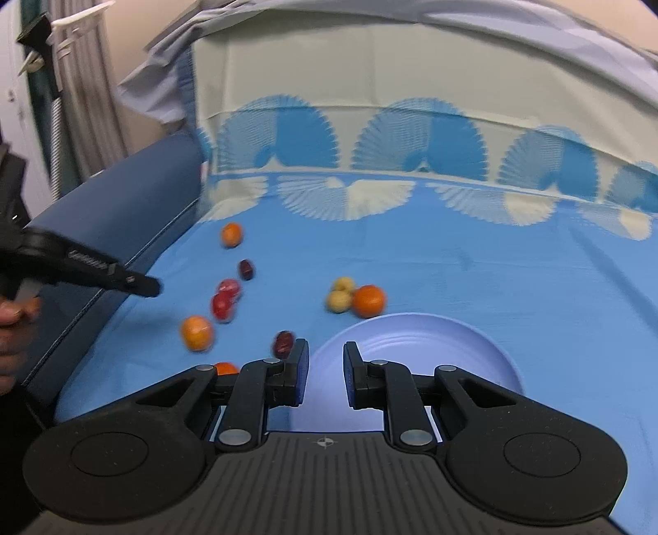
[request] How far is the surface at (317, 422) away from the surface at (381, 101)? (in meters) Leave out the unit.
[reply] 0.556
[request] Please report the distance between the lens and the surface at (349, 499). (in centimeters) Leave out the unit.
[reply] 4.1
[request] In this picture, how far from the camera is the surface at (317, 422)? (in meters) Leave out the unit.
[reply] 0.246
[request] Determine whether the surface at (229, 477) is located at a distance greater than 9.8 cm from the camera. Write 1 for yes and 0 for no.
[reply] 0
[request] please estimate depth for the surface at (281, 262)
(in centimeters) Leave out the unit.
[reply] 45.0
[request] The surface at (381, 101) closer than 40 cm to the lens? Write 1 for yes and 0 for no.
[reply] 0
